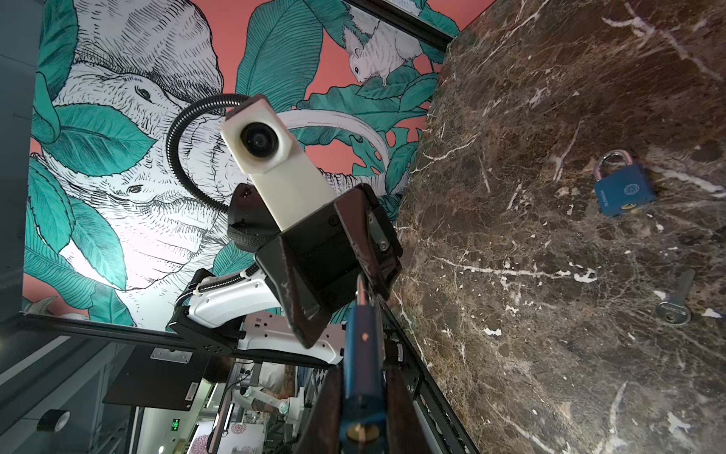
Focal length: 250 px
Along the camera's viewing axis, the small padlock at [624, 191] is 24.1 cm out.
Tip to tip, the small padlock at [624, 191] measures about 6.3 cm.
